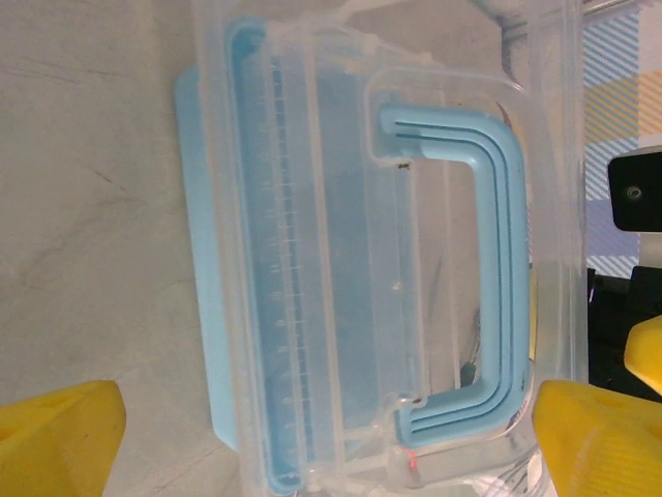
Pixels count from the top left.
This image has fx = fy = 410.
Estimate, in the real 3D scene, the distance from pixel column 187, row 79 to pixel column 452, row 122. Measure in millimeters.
~177 mm

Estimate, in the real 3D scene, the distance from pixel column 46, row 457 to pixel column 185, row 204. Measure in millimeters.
~206 mm

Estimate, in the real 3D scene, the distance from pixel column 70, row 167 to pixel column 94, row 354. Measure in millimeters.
~102 mm

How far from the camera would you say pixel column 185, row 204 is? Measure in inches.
~10.2 in

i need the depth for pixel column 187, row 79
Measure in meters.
~0.249 m

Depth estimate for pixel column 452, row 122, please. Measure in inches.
~5.7 in

